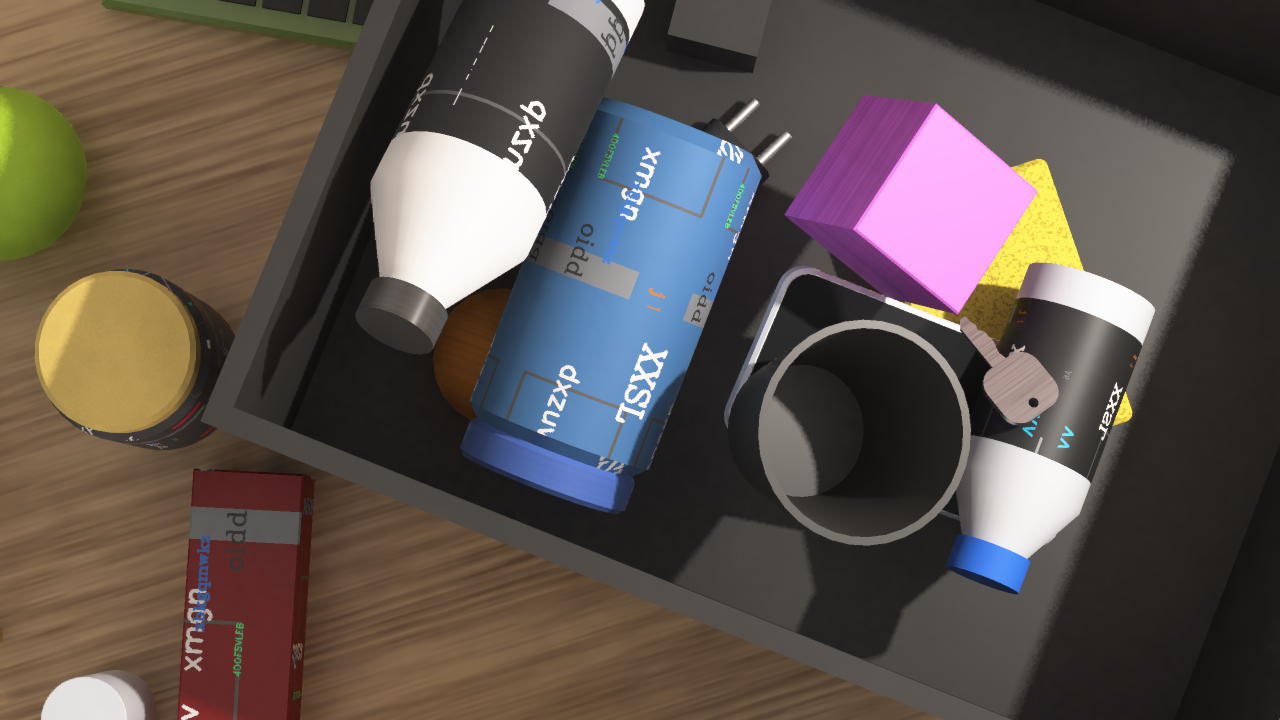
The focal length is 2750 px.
the bottle @ (484, 153) depth = 967 millimeters
lens-to-point (1090, 286) distance = 1053 millimeters
the block @ (911, 202) depth estimate = 1005 millimeters
the jar @ (610, 307) depth = 1012 millimeters
the key @ (1012, 379) to the bottle @ (484, 153) dist = 225 millimeters
the key @ (1012, 379) depth from viewpoint = 1043 millimeters
